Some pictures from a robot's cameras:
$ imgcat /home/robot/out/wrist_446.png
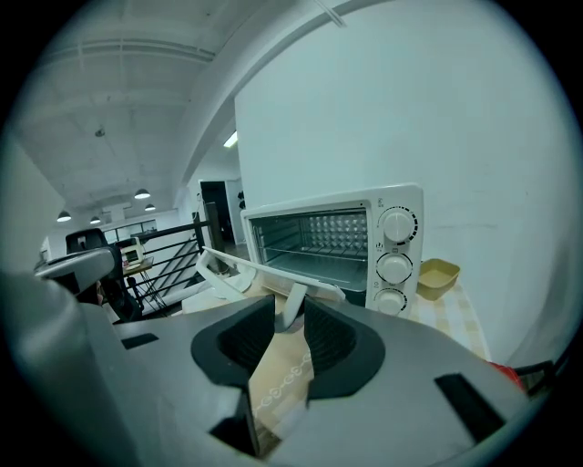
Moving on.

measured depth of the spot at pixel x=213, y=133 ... 1.44 metres
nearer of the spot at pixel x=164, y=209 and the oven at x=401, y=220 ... the oven at x=401, y=220
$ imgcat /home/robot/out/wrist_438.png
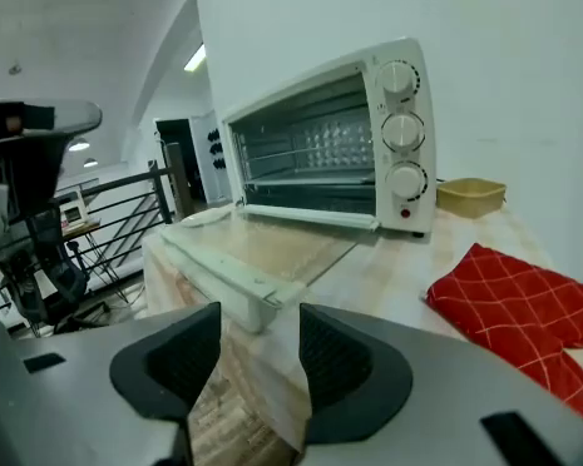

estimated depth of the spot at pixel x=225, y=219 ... 0.49 metres
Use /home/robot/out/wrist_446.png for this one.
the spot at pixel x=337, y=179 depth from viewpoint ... 0.58 metres
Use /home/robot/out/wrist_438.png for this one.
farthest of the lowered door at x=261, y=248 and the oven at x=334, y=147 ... the oven
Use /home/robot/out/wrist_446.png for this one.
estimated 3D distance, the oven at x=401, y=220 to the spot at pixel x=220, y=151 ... 4.83 metres
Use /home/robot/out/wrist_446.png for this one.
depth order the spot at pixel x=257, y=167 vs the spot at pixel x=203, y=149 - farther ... the spot at pixel x=203, y=149
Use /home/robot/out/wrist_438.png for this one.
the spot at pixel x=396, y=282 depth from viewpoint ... 0.20 metres
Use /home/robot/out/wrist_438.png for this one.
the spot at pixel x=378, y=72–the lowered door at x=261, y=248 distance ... 0.31 metres
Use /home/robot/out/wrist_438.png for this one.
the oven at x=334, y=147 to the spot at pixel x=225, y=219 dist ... 0.38 metres
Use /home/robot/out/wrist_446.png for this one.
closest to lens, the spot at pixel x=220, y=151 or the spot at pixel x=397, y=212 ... the spot at pixel x=397, y=212
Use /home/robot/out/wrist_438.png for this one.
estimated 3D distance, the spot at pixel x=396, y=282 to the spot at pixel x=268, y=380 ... 0.16 metres
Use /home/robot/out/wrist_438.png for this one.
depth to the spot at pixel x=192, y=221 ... 0.49 metres
